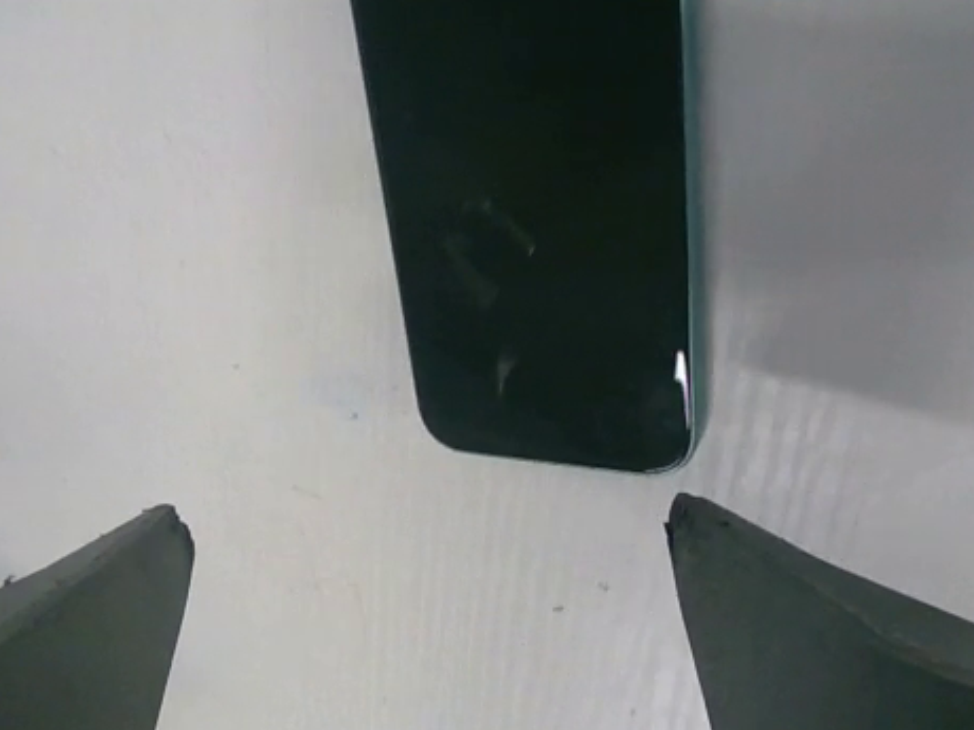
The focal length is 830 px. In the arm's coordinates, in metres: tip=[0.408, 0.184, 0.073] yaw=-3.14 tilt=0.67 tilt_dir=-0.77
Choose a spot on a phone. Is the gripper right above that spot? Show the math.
Phone: at (521, 22)
Going straight down, the gripper lands at: (548, 407)
Error right in the image ~ -0.009 m
Error up in the image ~ 0.082 m
Image right, in the arm's axes = (cos(yaw), sin(yaw)) = (cos(-3.14), sin(-3.14)) = (-1.000, -0.002)
Image up, in the arm's axes = (-sin(yaw), cos(yaw)) = (0.002, -1.000)
Move = error right * image right + error up * image up = -0.009 * (-1.000, -0.002) + 0.082 * (0.002, -1.000) = (0.009, -0.082) m
Goal = tip + move = (0.408, 0.184) + (0.009, -0.082) = (0.417, 0.102) m
Length of the move = sqrt(0.009**2 + (-0.082)**2) = 0.082 m
Lined up (within 0.02 m)? 0.082 >= 0.02, so no
